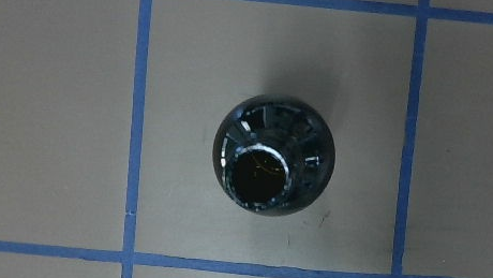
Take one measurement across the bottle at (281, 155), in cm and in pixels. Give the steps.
Actual size ≈ 7.1 cm
Endpoints: (213, 155), (333, 155)
Size in pixels = 333 - 213 = 120 px
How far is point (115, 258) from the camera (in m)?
0.446
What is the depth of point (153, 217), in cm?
44.4
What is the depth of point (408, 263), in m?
0.454
